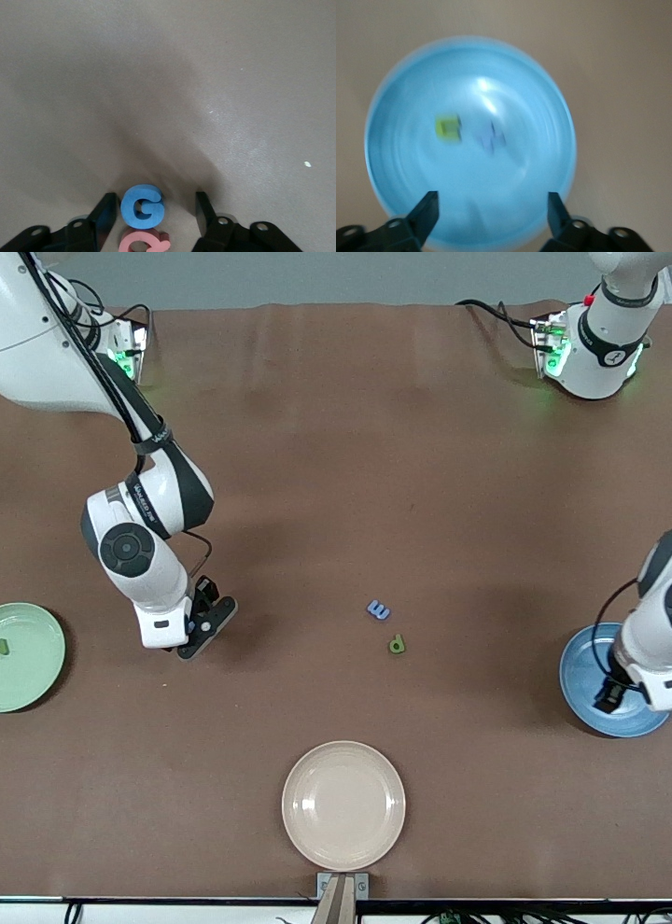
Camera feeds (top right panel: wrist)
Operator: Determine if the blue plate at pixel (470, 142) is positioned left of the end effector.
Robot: yes
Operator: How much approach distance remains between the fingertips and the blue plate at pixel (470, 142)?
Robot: 4.8 centimeters
